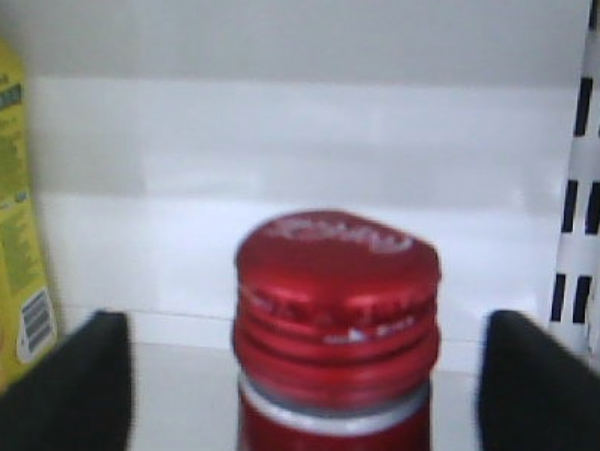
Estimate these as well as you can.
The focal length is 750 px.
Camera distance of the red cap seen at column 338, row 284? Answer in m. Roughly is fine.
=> 0.09m.
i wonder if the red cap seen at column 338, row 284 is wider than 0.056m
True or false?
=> False.
